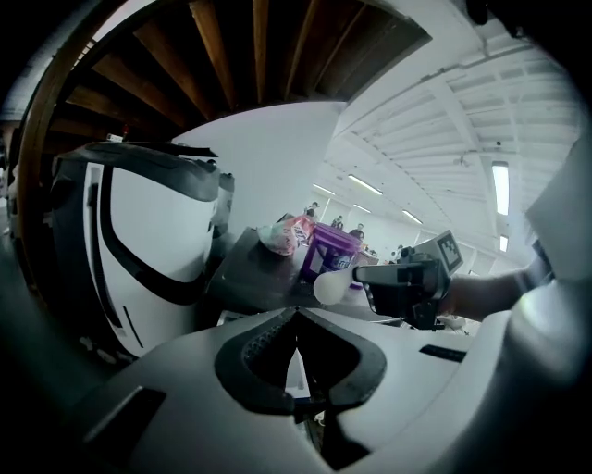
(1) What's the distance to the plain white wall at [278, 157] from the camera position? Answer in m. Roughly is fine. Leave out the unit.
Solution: 1.41
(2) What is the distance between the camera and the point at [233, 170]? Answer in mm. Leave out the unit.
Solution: 1343
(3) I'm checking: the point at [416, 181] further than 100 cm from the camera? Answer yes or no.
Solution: Yes.
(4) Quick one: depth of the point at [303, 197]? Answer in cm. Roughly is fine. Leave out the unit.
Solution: 165
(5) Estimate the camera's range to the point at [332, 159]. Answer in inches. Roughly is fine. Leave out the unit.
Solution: 130
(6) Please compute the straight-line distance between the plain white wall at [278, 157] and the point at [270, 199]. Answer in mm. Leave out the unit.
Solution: 478
